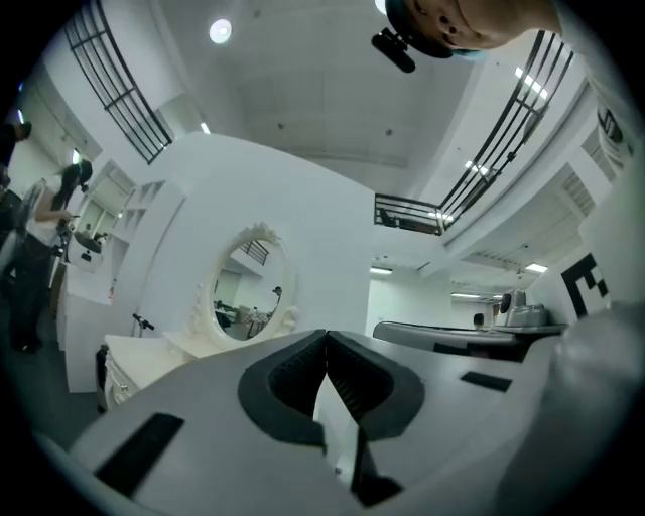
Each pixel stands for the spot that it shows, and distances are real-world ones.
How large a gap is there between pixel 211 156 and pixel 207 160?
78 mm

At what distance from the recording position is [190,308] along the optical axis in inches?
27.54

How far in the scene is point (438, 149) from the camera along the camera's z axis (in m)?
2.723

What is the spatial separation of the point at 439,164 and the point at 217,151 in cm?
460.7

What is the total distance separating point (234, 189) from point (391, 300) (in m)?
3.387

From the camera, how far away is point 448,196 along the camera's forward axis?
2.494m

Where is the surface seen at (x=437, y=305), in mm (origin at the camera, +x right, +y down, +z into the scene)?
(2691, 1195, 3023)

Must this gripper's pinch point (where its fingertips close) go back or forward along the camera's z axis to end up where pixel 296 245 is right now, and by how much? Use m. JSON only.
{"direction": "forward", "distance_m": 0.715}

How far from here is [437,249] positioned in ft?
7.959

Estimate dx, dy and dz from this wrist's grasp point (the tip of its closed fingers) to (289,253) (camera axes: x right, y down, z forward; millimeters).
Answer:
(-193, -65, 695)

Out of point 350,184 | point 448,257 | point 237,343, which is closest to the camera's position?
point 237,343

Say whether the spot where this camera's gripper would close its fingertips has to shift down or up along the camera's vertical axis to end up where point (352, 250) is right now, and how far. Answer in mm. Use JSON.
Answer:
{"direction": "up", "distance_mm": 81}

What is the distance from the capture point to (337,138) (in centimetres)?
361.2

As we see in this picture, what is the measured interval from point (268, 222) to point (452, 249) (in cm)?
292.3

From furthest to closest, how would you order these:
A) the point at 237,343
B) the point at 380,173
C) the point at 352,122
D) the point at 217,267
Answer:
the point at 380,173 → the point at 352,122 → the point at 217,267 → the point at 237,343

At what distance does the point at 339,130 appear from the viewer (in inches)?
133.11

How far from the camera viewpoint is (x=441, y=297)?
10.107ft

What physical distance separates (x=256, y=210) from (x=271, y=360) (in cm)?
104.1

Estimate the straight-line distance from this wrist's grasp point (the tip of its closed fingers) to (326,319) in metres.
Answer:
0.618

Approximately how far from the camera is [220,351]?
0.598 m

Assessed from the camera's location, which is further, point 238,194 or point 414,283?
point 414,283

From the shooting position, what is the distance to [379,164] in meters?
4.063

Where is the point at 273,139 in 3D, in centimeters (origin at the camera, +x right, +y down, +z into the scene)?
(-153.3, -352.5, 383.8)

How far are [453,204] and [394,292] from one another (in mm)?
2289

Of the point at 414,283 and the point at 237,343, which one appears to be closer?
the point at 237,343

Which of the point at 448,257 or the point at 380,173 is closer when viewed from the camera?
the point at 448,257

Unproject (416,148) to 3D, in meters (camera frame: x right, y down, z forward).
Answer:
(2.515, -2.916, 3.262)
